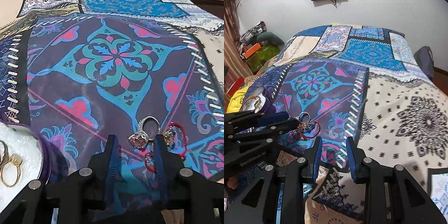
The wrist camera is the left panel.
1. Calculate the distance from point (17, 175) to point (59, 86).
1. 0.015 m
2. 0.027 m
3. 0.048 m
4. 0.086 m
4
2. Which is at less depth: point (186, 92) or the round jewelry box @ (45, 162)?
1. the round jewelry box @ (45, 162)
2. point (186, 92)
1
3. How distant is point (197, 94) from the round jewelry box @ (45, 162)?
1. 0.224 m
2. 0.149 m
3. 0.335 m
2
